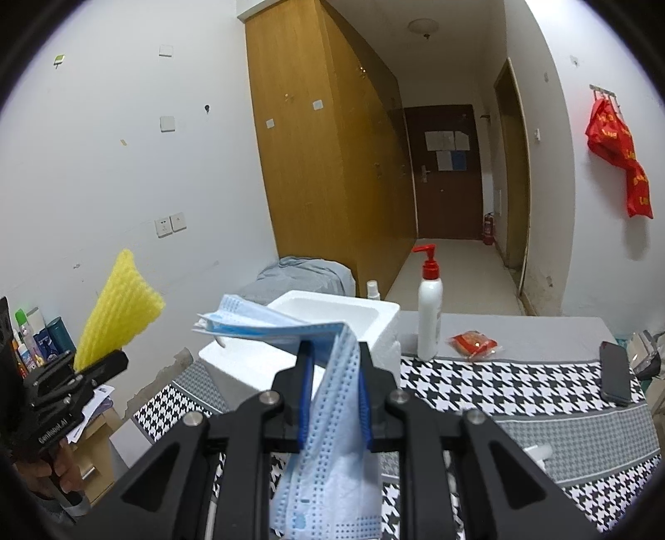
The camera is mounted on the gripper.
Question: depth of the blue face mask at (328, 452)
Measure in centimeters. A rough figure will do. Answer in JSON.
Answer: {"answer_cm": 7}

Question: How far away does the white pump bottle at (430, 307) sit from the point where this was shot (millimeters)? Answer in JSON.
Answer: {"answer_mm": 373}

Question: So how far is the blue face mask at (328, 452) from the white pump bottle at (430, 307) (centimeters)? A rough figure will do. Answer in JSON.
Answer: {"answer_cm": 34}

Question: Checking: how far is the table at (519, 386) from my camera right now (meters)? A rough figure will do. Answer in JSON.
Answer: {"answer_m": 0.30}

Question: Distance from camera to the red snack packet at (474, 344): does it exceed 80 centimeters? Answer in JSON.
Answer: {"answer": false}

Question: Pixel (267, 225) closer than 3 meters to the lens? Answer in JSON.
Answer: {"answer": true}

